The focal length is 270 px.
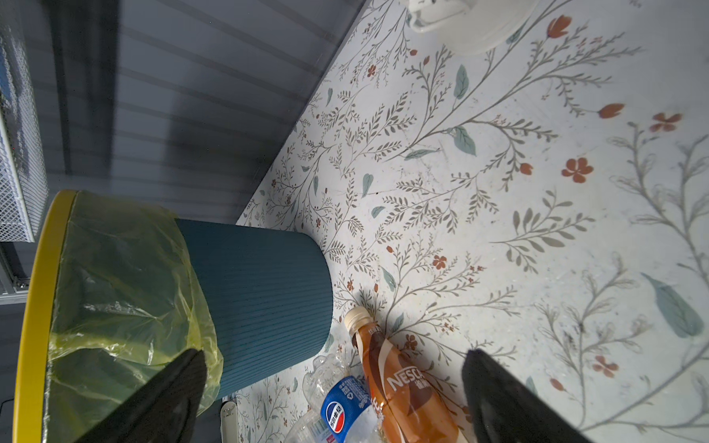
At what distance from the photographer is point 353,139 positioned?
37.8cm

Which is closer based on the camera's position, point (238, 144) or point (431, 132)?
point (431, 132)

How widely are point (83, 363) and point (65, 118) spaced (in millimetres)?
385

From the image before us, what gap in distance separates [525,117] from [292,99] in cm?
39.3

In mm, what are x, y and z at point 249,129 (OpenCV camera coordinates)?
(-210, -172, 509)

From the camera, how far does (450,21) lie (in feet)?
0.686

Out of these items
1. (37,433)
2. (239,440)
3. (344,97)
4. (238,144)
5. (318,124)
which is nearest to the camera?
(37,433)

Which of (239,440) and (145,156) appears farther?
(239,440)

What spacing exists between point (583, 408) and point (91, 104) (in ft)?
2.096

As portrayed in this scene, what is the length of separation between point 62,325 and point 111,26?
338 mm

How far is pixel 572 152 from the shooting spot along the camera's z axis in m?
0.206

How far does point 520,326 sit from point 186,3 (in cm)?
49.2

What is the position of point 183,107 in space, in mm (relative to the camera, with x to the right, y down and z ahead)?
(-289, -180, 422)

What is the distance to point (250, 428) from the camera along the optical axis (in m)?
0.586

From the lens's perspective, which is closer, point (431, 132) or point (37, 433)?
point (37, 433)

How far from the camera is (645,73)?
182 millimetres

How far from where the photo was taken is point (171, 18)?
32.0 cm

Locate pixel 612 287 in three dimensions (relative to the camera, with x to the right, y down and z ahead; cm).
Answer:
(16.8, 4.0, 19.0)

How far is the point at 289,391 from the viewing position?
0.477m

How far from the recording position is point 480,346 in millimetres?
249

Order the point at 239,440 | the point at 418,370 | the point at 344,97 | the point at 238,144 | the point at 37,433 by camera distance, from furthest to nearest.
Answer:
the point at 239,440, the point at 238,144, the point at 344,97, the point at 418,370, the point at 37,433

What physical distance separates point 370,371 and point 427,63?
31.3cm

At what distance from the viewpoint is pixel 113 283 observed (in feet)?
0.673
